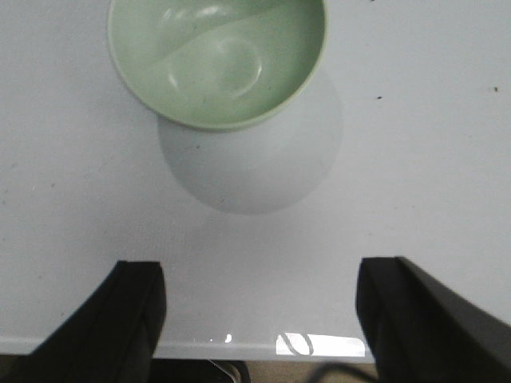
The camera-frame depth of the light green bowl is three hundred five millimetres.
